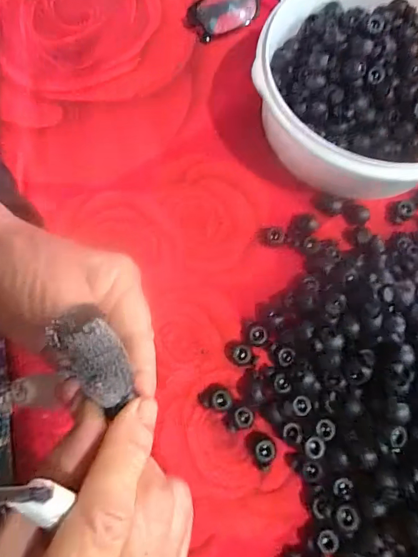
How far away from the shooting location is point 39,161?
31.5cm

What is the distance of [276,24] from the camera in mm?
276

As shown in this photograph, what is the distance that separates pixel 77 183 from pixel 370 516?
0.29 meters

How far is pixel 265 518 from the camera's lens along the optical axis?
27.7 centimetres

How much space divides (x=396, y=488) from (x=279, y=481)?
0.07 meters

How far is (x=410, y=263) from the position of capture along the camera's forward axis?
0.28 metres

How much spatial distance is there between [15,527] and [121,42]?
34.3cm

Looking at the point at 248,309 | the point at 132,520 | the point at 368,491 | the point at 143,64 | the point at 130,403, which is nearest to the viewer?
the point at 132,520

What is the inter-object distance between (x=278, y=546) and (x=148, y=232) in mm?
213

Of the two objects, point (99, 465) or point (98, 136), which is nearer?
point (99, 465)

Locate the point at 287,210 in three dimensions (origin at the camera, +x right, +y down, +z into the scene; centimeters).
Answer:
(6.0, -5.5, 31.1)

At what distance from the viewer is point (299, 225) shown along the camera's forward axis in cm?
30.0

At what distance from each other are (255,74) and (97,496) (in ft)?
0.80

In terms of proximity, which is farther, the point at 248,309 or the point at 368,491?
the point at 248,309

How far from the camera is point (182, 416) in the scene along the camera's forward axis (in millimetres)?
285

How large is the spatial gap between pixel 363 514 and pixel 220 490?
8.3cm

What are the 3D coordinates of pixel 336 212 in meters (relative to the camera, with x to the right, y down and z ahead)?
(0.095, -0.053, 0.307)

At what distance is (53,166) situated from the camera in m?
0.31

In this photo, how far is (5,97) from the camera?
31.9 centimetres

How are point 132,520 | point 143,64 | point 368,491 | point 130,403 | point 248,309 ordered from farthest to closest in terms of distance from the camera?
point 143,64 → point 248,309 → point 368,491 → point 130,403 → point 132,520

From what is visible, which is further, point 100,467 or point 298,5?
point 298,5

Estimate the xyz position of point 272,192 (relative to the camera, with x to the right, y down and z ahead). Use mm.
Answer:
(49, -70, 313)

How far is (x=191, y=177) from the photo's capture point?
31.7 centimetres
